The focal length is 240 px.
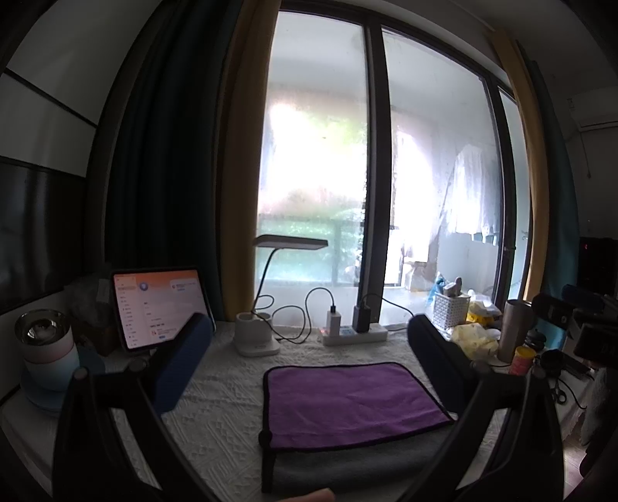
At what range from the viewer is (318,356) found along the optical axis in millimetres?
516

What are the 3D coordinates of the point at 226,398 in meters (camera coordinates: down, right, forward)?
(0.250, -0.136, 0.324)

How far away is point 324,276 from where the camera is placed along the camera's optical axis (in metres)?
0.810

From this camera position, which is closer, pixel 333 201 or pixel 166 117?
pixel 166 117

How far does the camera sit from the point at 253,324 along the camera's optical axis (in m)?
0.533

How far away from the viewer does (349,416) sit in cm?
30.5

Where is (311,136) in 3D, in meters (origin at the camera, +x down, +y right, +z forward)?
(-0.392, 0.015, 0.748)

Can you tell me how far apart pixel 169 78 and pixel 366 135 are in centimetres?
70.1

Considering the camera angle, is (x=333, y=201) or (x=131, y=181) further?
(x=333, y=201)

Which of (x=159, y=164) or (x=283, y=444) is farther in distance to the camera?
(x=159, y=164)

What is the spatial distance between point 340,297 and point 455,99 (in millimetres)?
1121

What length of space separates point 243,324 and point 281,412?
10.02 inches

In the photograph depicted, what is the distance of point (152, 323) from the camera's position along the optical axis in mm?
420

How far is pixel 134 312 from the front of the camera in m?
0.395

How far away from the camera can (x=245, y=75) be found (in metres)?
0.510

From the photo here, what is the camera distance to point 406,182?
81.1 centimetres

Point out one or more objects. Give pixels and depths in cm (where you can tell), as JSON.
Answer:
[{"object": "pink-and-blue cup", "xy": [46, 347]}, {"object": "lit tablet", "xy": [158, 305], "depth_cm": 44.9}, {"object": "desk lamp", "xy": [262, 336], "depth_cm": 54.3}, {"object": "power strip", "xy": [353, 334], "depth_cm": 60.1}]

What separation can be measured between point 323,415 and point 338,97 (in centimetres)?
95.2
